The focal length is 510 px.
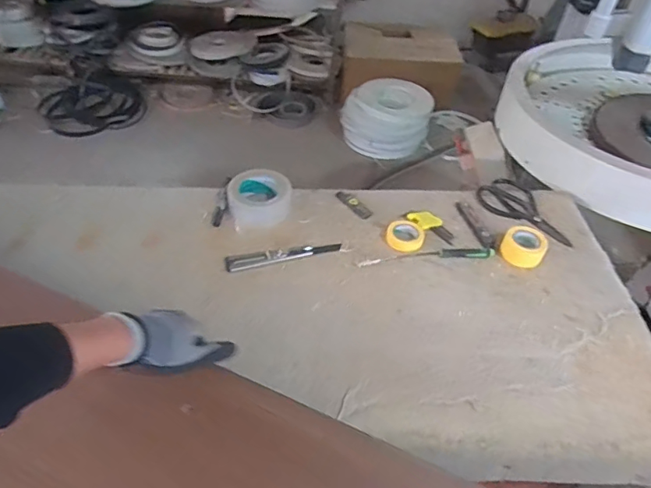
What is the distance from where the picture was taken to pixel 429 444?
2.135ft

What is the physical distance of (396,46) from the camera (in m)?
2.575

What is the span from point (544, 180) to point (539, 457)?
0.557m

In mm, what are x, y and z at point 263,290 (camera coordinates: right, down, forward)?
(-98, 73, 795)

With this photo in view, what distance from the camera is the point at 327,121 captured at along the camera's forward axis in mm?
2565

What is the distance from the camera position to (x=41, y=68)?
2.361 m

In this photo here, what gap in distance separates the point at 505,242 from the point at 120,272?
0.641 meters

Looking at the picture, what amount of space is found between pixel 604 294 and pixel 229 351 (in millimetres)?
582

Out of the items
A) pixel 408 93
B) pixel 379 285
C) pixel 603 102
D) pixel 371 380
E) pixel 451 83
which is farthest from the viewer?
pixel 451 83

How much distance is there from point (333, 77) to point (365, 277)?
196.2 centimetres

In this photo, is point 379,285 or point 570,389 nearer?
point 570,389

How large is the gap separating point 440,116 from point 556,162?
1.706 m

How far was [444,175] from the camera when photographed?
238.8 cm

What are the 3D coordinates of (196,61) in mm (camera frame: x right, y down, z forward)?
(-660, -931, 2550)

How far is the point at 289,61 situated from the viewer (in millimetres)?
2584

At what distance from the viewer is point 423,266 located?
0.849m

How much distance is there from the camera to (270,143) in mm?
2502

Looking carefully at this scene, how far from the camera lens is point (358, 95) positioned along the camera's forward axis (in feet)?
7.711

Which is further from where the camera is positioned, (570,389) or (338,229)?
(338,229)

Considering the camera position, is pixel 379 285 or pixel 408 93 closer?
pixel 379 285

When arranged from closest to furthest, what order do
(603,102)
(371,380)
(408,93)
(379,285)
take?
(371,380), (379,285), (603,102), (408,93)

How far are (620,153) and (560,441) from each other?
700mm

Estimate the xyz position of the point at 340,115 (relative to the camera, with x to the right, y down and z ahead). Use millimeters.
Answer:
(69, -625, 2480)
